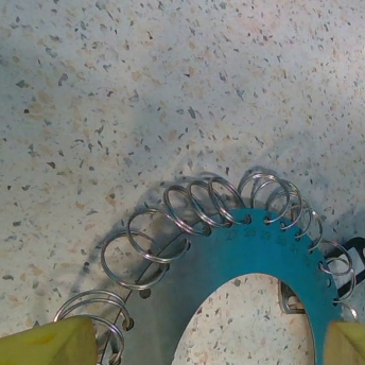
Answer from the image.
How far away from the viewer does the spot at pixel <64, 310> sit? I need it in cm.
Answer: 13.1 cm.
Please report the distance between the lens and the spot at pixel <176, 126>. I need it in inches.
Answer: 6.6 in.
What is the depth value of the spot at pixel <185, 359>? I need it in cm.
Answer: 15.5 cm.
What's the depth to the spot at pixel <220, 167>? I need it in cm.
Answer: 17.7 cm.
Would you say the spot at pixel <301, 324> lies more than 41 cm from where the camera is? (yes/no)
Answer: No.
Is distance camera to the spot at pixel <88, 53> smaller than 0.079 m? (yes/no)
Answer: No.
